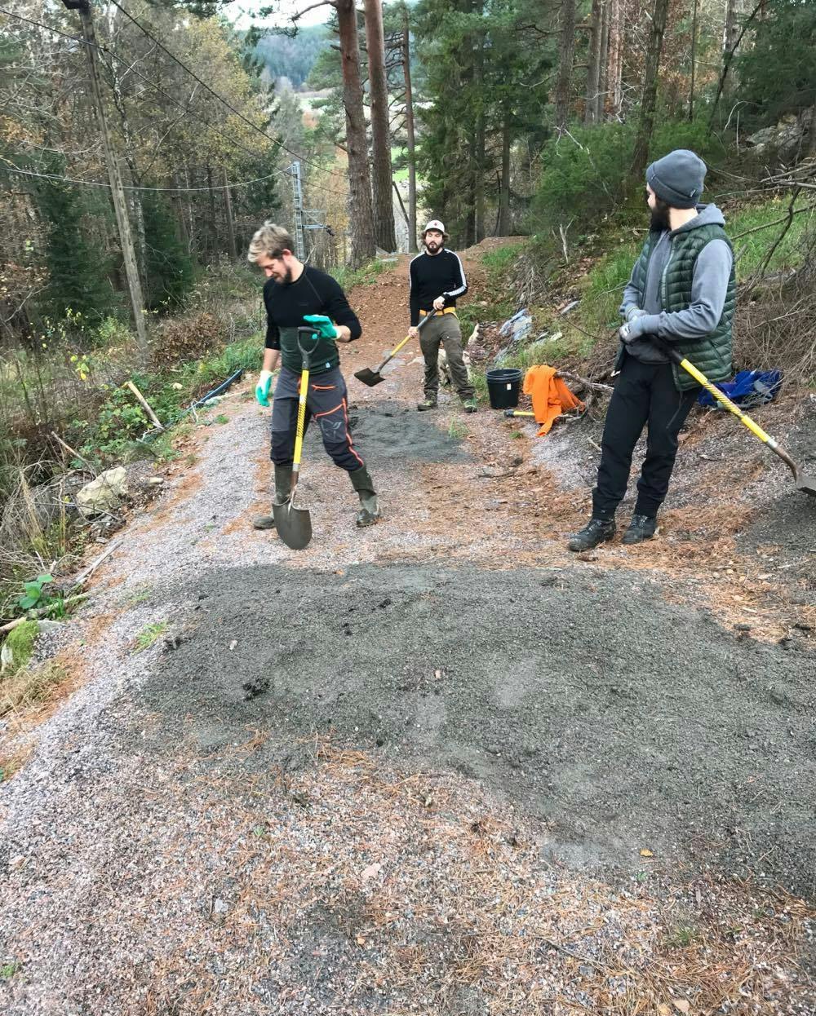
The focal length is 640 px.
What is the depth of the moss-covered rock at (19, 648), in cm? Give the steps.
Edge pixels: (25, 621), (9, 674)
Actual size ≈ 34.6 cm
Size in the image = √((25 - 9)² + (674 - 621)²) = 55 px
Depth = focal length · actual size / size in the image = 640 · 34.6 / 55 = 402.6 cm
